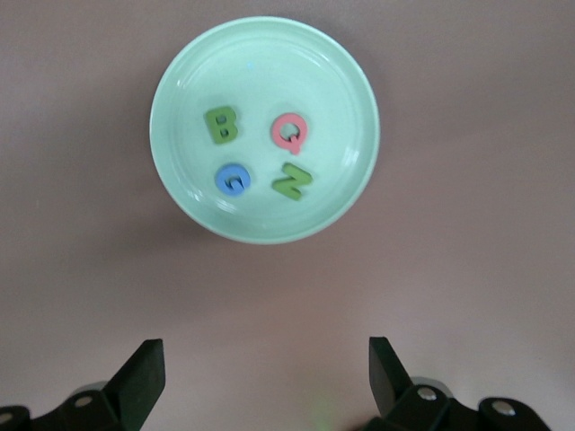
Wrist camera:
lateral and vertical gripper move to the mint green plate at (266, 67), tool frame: left: 0.7 cm, up: 17.0 cm
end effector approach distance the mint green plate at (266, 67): 15.1 cm
